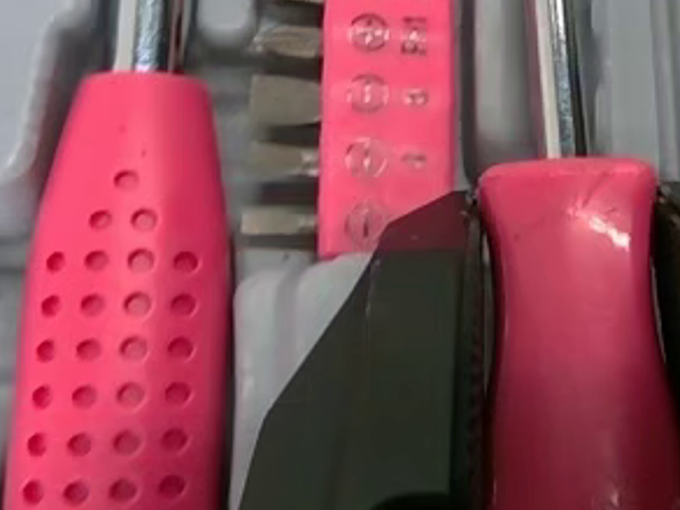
### i need the depth for the pink-handled driver at (560, 371)
(Unit: inches)
The camera is 3.2 inches from the pink-handled driver at (560, 371).

### i need the depth for the hammer at (140, 280)
(Unit: inches)
The camera is 4.2 inches from the hammer at (140, 280).

### i need the depth for the spot at pixel (217, 271)
(Unit: inches)
The camera is 4.4 inches from the spot at pixel (217, 271).

### i need the depth for the spot at pixel (499, 387)
(Unit: inches)
The camera is 3.3 inches from the spot at pixel (499, 387).

### i need the depth for the spot at pixel (10, 324)
(Unit: inches)
The camera is 4.6 inches from the spot at pixel (10, 324).

### i need the depth for the spot at pixel (420, 404)
(Unit: inches)
The camera is 2.6 inches from the spot at pixel (420, 404).

### which one closer to camera, the spot at pixel (124, 150) or the spot at pixel (520, 182)?
The closer one is the spot at pixel (520, 182).

### How much is the distance from the pink-handled driver at (560, 371) to the hammer at (140, 280), in inches?
approx 1.9 inches

